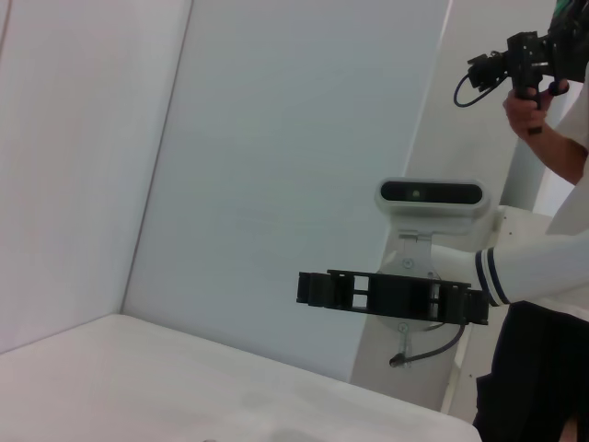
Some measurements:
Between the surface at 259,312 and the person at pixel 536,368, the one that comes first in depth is the surface at 259,312.
